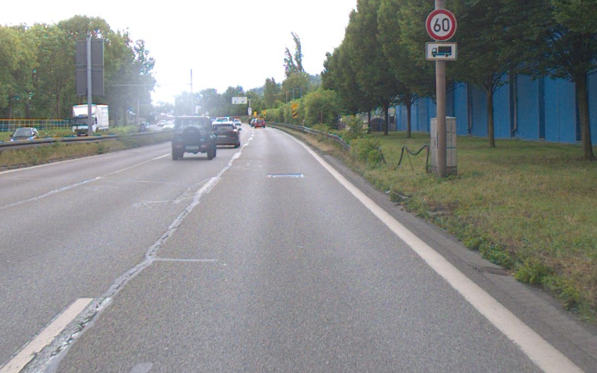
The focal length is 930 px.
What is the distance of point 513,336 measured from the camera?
6942mm

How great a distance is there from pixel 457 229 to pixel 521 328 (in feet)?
21.1

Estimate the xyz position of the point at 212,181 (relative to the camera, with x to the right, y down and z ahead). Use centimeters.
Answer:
(-227, -12, 2446)

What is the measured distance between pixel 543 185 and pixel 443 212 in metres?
4.74

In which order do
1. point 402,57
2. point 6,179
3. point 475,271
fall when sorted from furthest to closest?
point 402,57, point 6,179, point 475,271

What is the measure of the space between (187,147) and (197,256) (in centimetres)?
2551

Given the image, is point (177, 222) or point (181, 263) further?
point (177, 222)

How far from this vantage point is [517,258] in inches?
408

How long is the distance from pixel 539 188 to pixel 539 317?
1140 centimetres

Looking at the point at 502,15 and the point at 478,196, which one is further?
the point at 502,15

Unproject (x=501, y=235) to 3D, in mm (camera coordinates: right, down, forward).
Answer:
(2599, 601, 11929)

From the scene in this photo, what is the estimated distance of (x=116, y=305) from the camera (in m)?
7.79

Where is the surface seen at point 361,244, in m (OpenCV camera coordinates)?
(0.81, 0.71, 11.92)

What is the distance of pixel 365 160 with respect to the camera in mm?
29860

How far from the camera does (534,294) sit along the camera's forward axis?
8813 millimetres

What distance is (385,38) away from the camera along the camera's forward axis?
179 feet

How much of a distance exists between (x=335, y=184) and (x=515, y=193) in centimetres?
648

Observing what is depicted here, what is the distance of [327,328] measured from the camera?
7.04 metres

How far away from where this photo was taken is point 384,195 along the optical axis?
2005 cm

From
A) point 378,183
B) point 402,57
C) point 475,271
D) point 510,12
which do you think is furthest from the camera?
point 402,57

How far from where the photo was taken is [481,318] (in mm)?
7622

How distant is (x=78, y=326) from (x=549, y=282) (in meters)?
4.61

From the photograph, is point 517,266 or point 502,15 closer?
point 517,266
